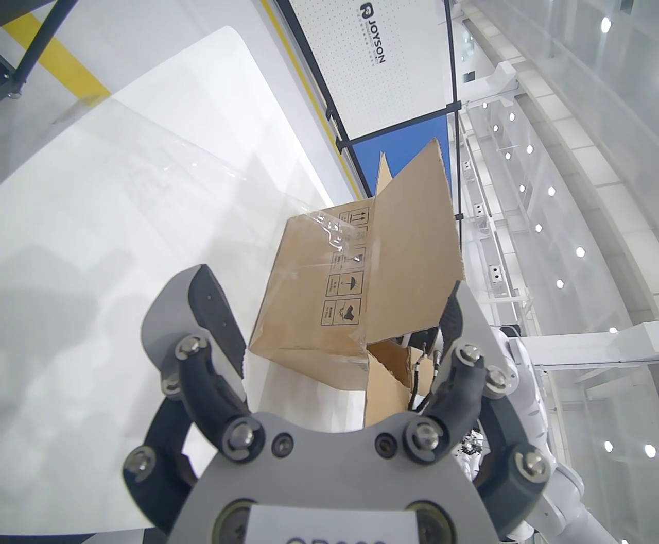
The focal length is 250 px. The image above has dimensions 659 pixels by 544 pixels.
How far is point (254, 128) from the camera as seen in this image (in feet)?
1.258

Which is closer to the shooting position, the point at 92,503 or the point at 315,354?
the point at 92,503

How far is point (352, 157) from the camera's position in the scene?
8.377 feet

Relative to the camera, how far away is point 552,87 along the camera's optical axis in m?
4.582

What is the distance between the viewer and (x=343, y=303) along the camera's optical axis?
0.953 feet

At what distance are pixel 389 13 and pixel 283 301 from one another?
225.0 centimetres

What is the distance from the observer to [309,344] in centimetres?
28.3

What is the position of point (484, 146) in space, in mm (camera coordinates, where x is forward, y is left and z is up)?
(6442, -4014, 3388)

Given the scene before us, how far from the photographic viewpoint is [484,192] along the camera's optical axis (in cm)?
605.2

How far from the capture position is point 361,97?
6.779 feet

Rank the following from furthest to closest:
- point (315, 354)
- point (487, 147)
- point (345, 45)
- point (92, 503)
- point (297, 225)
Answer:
1. point (487, 147)
2. point (345, 45)
3. point (297, 225)
4. point (315, 354)
5. point (92, 503)

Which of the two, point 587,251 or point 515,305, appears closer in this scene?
point 587,251

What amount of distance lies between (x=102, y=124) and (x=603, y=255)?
6.257m

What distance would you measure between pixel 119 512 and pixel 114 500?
0.012 meters

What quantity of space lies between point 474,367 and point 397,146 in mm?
2715

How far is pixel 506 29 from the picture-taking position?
17.499ft

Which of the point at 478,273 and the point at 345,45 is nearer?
the point at 345,45

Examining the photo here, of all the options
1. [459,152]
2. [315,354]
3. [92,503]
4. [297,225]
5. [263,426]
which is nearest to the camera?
[263,426]

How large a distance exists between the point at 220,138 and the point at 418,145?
2510 millimetres

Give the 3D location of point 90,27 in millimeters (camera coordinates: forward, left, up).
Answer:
(634, 741, 740)

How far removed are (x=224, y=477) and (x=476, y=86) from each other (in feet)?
24.242

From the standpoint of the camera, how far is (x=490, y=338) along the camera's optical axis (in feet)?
0.299

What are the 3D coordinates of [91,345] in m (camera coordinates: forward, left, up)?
(0.177, 0.186, -0.056)
